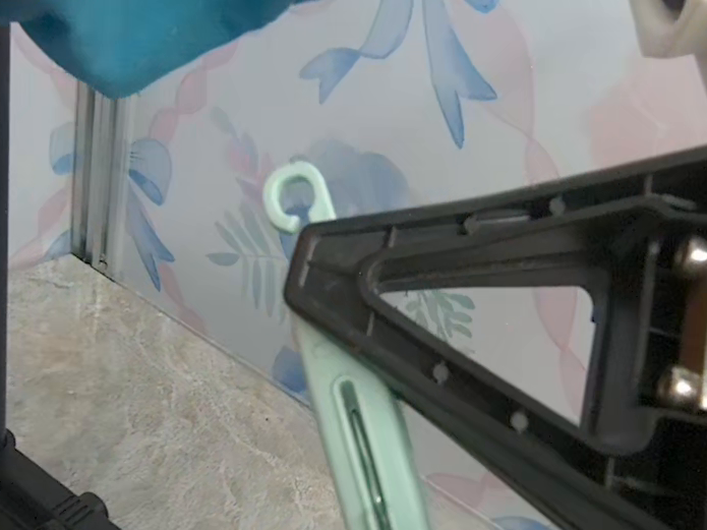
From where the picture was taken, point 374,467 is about 4.6 inches away.
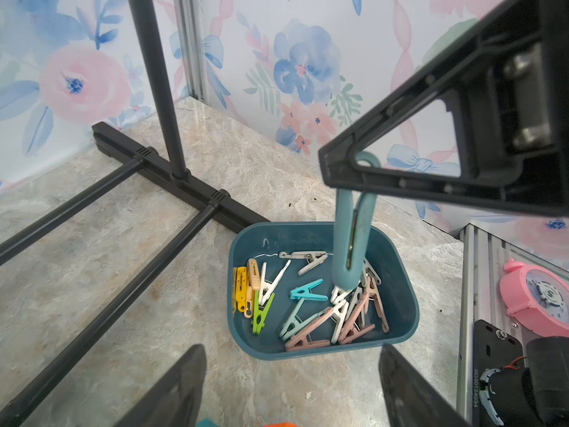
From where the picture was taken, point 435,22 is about 13.7 inches away.
